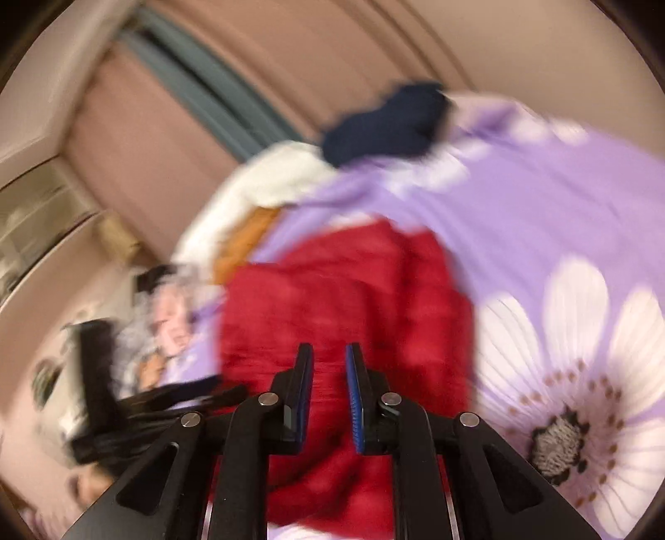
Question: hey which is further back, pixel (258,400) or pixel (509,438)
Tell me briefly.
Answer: Pixel (509,438), it's more distant.

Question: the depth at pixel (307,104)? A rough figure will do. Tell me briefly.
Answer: Depth: 1094 mm.

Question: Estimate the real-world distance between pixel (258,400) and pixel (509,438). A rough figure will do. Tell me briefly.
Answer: That's roughly 153 mm.

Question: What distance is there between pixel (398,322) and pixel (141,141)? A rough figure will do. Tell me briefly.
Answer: I get 1799 mm.

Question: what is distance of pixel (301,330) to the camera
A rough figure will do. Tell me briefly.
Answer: Somewhere near 176 mm.

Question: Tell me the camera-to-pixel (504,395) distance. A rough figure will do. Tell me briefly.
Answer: 132 mm or so.

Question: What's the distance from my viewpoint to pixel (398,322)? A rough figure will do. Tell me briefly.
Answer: Looks like 171 mm.

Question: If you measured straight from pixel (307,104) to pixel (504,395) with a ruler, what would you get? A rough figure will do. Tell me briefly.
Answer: It comes to 1415 mm.

